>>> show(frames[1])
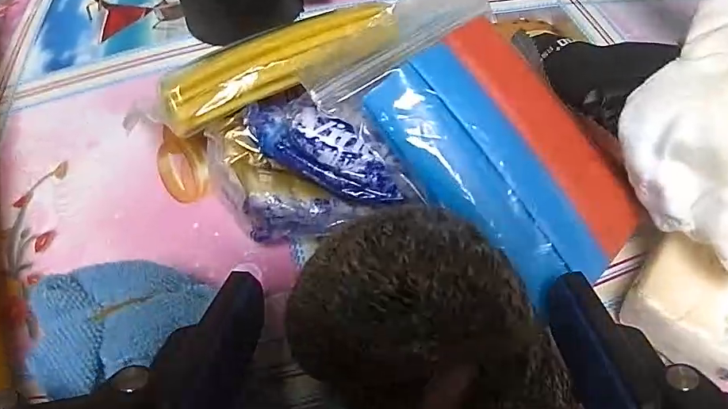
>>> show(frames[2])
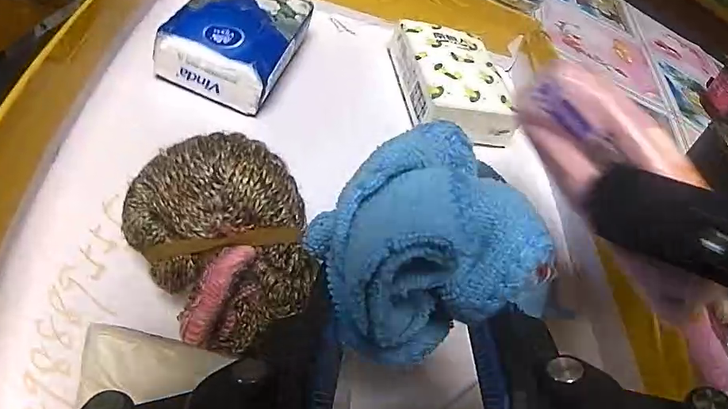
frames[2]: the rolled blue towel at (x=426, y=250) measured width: 4.7 centimeters
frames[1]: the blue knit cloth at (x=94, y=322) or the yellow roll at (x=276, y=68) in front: the blue knit cloth
